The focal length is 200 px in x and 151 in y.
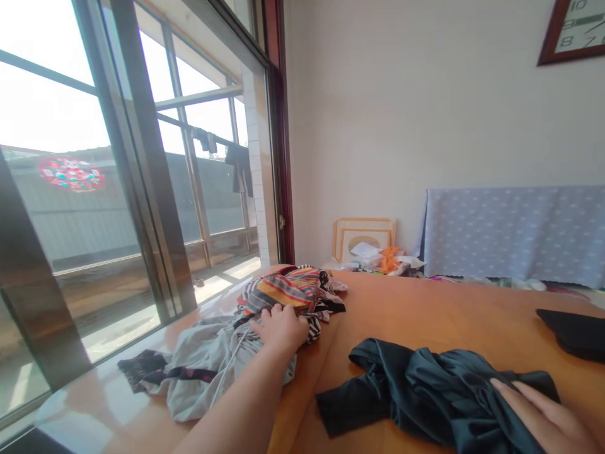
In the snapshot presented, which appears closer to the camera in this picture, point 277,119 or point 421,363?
point 421,363

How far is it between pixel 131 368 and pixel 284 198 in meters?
1.265

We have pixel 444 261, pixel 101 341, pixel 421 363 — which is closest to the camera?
pixel 421 363

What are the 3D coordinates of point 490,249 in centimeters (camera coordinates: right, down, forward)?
(116.9, 19.1, 115.9)

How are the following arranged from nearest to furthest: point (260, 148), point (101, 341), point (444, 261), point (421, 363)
point (421, 363), point (444, 261), point (260, 148), point (101, 341)

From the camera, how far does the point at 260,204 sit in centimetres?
160.0

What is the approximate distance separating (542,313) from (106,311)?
3085mm

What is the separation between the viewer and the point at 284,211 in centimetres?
149.8

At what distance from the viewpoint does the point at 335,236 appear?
166.5 cm

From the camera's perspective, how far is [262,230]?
5.498 ft

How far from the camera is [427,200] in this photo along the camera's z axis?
1197 millimetres

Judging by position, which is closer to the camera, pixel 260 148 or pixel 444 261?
pixel 444 261

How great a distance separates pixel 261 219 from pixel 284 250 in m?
0.384

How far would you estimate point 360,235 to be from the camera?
1583 millimetres

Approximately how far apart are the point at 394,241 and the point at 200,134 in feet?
6.930

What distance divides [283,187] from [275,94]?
716mm

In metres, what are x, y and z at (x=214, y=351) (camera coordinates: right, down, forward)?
(-0.173, 0.331, 0.401)

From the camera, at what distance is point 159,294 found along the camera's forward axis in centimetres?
84.7

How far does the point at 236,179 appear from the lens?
2470mm

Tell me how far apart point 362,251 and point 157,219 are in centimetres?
126.4

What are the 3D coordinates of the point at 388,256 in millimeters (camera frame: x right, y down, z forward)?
(594, 272, 1334)

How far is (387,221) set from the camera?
61.29 inches
